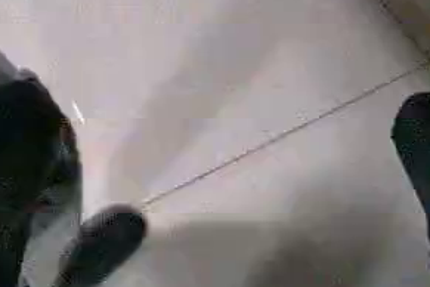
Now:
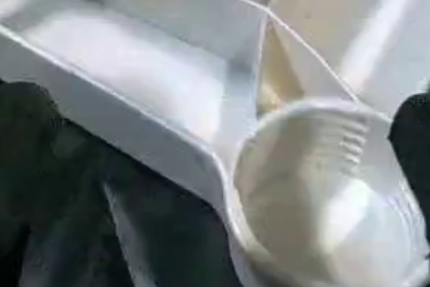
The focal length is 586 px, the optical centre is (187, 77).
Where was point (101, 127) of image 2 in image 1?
out of view
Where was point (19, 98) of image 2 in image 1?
on the gripper
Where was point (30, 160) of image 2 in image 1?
on the gripper
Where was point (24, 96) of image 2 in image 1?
on the gripper
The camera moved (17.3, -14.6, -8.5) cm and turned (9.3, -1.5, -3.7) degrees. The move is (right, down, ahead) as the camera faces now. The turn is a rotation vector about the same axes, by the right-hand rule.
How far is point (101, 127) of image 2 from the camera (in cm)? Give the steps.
In image 1: out of view, so can't triangulate
Depth by eye ~ 19.4 cm
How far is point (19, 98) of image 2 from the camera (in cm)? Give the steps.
In image 1: it moves with the camera, so can't triangulate
Depth by eye ~ 9.2 cm
